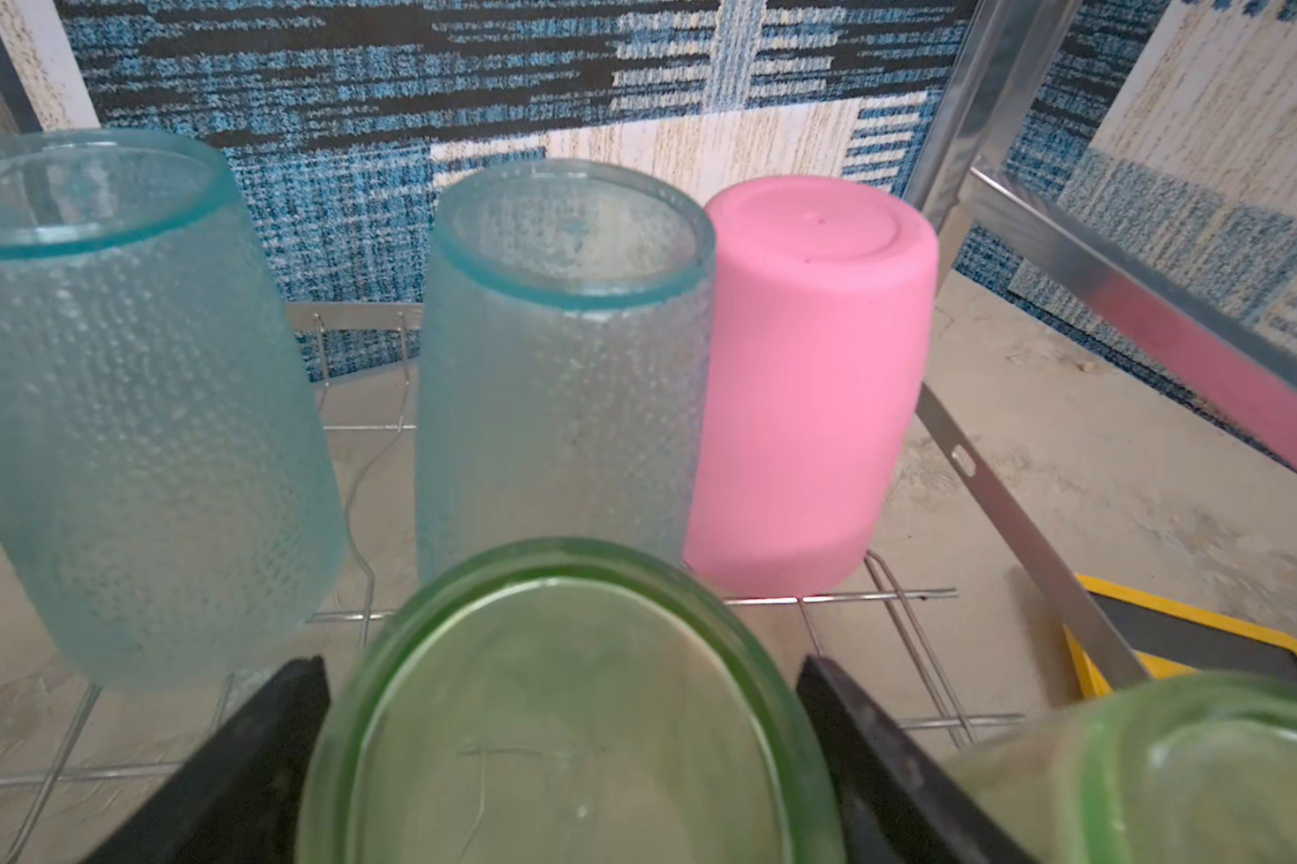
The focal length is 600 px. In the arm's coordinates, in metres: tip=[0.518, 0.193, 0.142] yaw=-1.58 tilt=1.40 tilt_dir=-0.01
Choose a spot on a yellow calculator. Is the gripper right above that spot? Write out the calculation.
Yellow calculator: pixel (1209, 646)
Where the gripper would land: (554, 703)
Offset right in the image ~ 0.253 m
Offset up in the image ~ 0.074 m
Image right, in the arm's axes = (cos(yaw), sin(yaw)) = (cos(-1.58), sin(-1.58)) = (-0.009, -1.000)
Image up, in the arm's axes = (-sin(yaw), cos(yaw)) = (1.000, -0.009)
Move = offset right * image right + offset up * image up = 0.253 * (-0.009, -1.000) + 0.074 * (1.000, -0.009) = (0.072, -0.254) m
Target = tip + move = (0.518, 0.193) + (0.072, -0.254) = (0.590, -0.061) m
Length of the move = sqrt(0.072**2 + (-0.254)**2) = 0.264 m
Lined up (within 0.02 m)? 0.264 >= 0.02, so no
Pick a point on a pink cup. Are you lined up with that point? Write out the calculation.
Pink cup: pixel (805, 407)
Where the gripper would land: (554, 703)
Offset right in the image ~ 0.062 m
Offset up in the image ~ 0.068 m
Image right, in the arm's axes = (cos(yaw), sin(yaw)) = (cos(-1.58), sin(-1.58)) = (-0.009, -1.000)
Image up, in the arm's axes = (-sin(yaw), cos(yaw)) = (1.000, -0.009)
Move = offset right * image right + offset up * image up = 0.062 * (-0.009, -1.000) + 0.068 * (1.000, -0.009) = (0.067, -0.063) m
Target = tip + move = (0.518, 0.193) + (0.067, -0.063) = (0.585, 0.130) m
Length of the move = sqrt(0.067**2 + (-0.063)**2) = 0.092 m
Lined up (within 0.02 m)? 0.092 >= 0.02, so no
